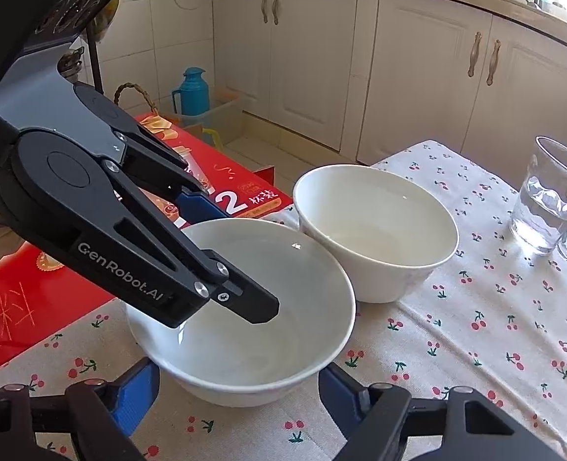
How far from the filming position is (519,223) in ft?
1.063

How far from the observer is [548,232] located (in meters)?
0.297

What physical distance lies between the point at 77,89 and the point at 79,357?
0.154 meters

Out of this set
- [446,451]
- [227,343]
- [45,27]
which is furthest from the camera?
[227,343]

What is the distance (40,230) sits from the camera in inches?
3.50

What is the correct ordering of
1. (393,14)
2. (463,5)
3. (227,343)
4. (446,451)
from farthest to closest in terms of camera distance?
(393,14), (463,5), (227,343), (446,451)

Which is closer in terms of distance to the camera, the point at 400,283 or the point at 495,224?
the point at 400,283

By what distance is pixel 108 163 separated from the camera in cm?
13.1

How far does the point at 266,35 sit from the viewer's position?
1.406 m

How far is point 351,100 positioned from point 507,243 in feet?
3.560

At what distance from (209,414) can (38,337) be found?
0.497 ft

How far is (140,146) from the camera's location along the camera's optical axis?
179 millimetres

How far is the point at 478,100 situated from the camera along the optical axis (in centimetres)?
95.1

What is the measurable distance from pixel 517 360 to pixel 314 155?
54.44 inches

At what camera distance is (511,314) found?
0.246 metres

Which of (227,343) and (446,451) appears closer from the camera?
(446,451)

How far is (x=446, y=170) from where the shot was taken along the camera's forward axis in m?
0.414

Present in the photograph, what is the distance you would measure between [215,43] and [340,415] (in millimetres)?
1841

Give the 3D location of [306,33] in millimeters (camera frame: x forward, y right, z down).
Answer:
(1277, 105, -760)

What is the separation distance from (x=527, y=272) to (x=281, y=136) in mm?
1427

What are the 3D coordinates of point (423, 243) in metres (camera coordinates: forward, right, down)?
(0.248, 0.099, 0.007)

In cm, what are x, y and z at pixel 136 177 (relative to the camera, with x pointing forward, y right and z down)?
(18.7, -7.8, -3.0)

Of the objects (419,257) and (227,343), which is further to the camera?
(419,257)
